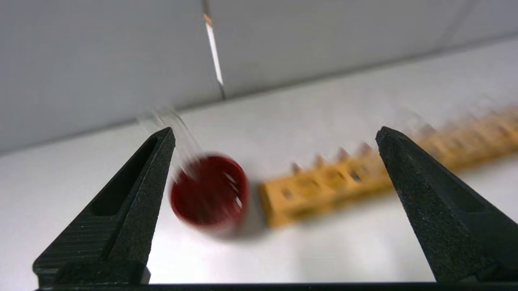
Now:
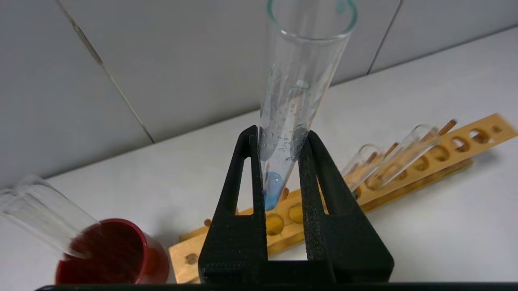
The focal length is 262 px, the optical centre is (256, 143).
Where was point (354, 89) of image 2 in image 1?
[420, 67]
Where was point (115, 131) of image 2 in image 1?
[198, 84]
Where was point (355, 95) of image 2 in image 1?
[421, 73]
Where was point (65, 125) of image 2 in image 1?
[161, 72]
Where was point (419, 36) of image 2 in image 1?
[498, 17]
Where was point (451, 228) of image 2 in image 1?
[515, 204]
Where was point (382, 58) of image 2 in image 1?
[453, 39]
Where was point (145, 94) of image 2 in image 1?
[235, 50]
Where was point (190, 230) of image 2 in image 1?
[264, 178]
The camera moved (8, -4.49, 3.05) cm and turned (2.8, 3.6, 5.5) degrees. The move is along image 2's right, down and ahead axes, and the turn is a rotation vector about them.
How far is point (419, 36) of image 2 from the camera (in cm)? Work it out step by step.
Match in image 1: (498, 17)
Lens distortion: small
Without the rotation = (498, 17) rotated by (-2.8, -3.6, -5.5) degrees = (453, 18)
Parallax in x = 453 - 419 = 34 px
Pixels from centre = 453 - 256 = 197 px
Depth = (focal length × move right - pixels from centre × move ahead) / parallax = (262 × 8 - 197 × 3.05) / 34 = (2096 - 600.85) / 34 = 1495.15 / 34 = 44.0 cm
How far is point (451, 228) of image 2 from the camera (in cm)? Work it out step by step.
Match in image 1: (515, 204)
Lens distortion: small
Without the rotation = (515, 204) rotated by (-2.8, -3.6, -5.5) degrees = (492, 190)
Parallax in x = 492 - 451 = 41 px
Pixels from centre = 492 - 256 = 236 px
Depth = (focal length × move right - pixels from centre × move ahead) / parallax = (262 × 8 - 236 × 3.05) / 41 = (2096 - 719.8) / 41 = 1376.2 / 41 = 33.6 cm
